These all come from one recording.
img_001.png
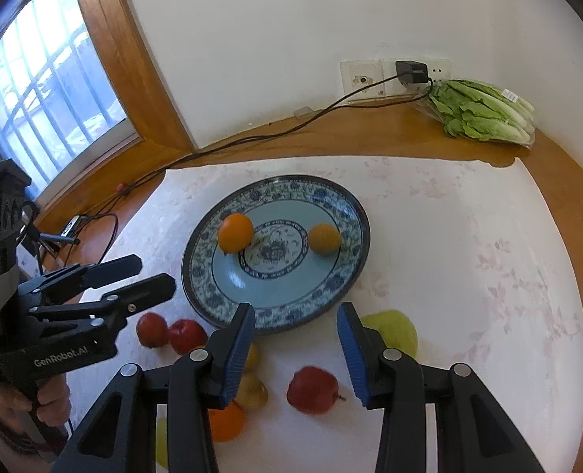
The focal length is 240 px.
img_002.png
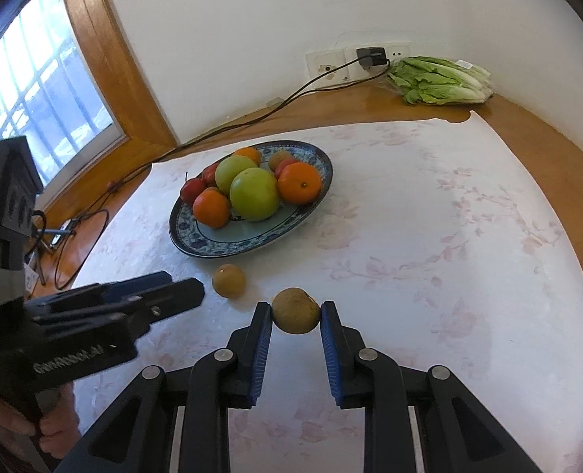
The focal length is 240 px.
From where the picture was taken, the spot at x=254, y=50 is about 40 cm away.
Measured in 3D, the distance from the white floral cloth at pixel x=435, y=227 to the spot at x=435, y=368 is 13 cm.
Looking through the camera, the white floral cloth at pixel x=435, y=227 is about 16 cm away.
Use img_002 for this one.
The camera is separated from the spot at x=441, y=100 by 31 cm.
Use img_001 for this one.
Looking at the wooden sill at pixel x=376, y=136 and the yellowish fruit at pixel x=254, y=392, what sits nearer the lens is the yellowish fruit.
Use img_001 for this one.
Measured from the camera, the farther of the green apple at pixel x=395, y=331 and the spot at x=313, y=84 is the spot at x=313, y=84.
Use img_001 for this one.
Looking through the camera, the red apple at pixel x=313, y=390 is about 12 cm away.
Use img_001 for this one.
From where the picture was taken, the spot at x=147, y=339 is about 17 cm away.
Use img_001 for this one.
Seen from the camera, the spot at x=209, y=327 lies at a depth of 19 cm.
